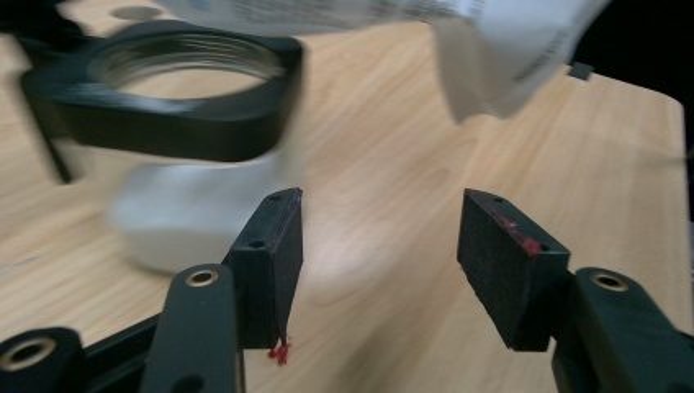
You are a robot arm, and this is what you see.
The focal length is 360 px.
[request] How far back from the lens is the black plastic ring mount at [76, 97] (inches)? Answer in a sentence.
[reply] From the lens, the black plastic ring mount at [76, 97] is about 3.8 inches away.
